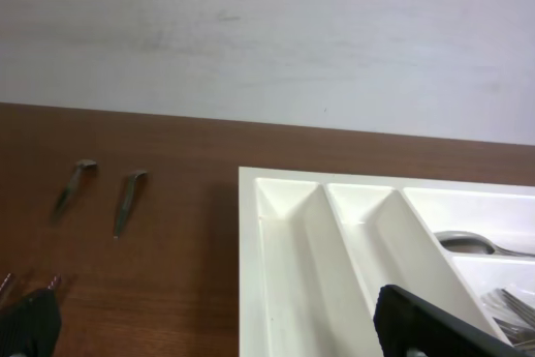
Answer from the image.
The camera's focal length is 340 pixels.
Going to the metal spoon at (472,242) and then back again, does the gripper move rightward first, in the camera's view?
yes
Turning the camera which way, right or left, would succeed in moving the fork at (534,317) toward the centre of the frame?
right
